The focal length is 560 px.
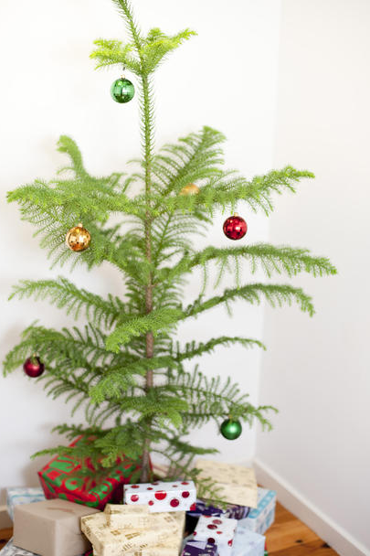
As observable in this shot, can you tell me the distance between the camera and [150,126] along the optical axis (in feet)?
5.00

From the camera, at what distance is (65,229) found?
1489 mm

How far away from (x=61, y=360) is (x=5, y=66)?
0.99m

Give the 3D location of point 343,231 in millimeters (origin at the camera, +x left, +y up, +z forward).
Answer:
(-566, 165, 1991)

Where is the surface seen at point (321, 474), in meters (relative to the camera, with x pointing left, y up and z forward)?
(-0.52, -0.75, 2.14)

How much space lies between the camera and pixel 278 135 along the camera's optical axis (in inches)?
91.4

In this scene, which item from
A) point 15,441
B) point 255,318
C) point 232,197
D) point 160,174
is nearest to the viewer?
point 232,197

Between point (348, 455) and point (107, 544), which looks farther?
point (348, 455)

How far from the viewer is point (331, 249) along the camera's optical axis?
2.05m

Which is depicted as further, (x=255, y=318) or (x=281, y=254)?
(x=255, y=318)

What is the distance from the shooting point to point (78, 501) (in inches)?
69.4

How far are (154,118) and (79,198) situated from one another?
0.74 metres

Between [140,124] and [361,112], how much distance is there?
2.52 feet

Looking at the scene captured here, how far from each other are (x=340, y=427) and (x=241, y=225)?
98 cm

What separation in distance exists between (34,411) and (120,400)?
21.4 inches

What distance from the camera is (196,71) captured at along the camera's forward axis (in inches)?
84.2

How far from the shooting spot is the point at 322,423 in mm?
2123

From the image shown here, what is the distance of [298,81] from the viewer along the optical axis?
7.18 feet

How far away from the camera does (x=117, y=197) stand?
1.49 metres

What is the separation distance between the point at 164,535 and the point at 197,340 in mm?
890

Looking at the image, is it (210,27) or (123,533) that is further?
(210,27)

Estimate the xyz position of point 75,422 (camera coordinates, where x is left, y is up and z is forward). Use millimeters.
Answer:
(423, -558, 2144)

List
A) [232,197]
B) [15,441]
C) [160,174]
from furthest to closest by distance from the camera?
[15,441], [160,174], [232,197]
